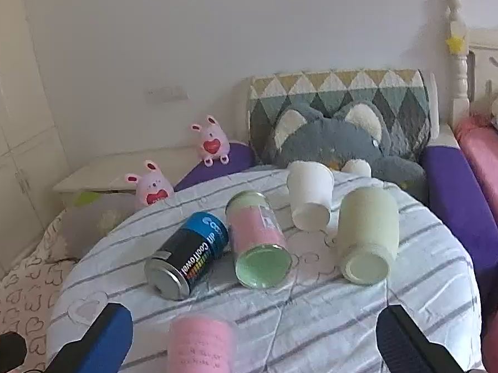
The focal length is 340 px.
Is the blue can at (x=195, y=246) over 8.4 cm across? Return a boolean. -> False
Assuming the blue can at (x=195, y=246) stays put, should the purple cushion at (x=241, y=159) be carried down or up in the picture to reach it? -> Down
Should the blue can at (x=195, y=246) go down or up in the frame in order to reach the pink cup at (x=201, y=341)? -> Down
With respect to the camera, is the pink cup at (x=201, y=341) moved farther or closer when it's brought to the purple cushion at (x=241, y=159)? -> Farther
